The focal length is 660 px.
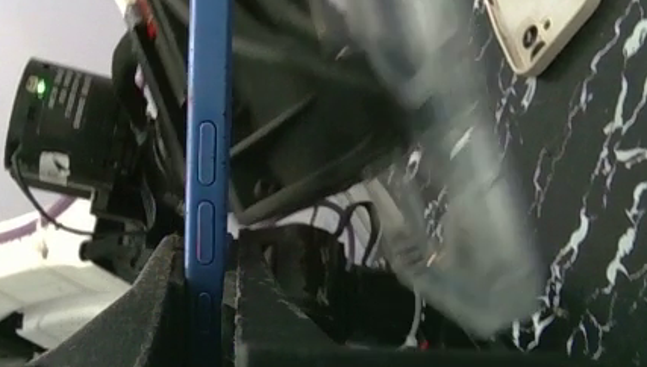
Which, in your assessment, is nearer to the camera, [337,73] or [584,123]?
[337,73]

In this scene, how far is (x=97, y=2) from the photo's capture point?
672 millimetres

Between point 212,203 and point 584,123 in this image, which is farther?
point 584,123

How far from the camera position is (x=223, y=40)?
11.5 cm

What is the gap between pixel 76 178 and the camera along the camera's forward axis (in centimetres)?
30.0

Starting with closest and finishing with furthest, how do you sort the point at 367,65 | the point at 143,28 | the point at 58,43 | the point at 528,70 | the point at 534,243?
the point at 367,65
the point at 143,28
the point at 534,243
the point at 528,70
the point at 58,43

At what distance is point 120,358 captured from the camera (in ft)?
0.254

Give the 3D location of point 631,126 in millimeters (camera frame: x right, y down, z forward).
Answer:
(157, -30, 359)

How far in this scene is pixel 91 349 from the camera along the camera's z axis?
0.263 ft

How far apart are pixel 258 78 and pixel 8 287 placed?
1.032 feet

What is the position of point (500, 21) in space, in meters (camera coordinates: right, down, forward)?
(0.126, -0.117, 0.492)

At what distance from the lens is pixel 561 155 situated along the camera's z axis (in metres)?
0.407

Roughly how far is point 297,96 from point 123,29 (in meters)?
0.552

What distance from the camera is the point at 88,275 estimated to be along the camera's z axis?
394mm

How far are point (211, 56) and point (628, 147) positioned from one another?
0.982 ft

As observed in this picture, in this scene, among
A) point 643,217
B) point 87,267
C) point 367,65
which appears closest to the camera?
point 367,65

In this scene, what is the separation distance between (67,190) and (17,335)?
25.0cm

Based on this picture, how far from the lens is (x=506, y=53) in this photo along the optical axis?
462 mm

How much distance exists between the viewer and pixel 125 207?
330mm

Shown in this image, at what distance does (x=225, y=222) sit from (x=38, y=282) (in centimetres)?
35.4

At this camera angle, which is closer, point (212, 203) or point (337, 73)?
point (212, 203)

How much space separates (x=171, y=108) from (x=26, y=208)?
22.78 inches

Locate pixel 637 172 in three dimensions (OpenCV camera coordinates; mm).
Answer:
(156, -6, 349)
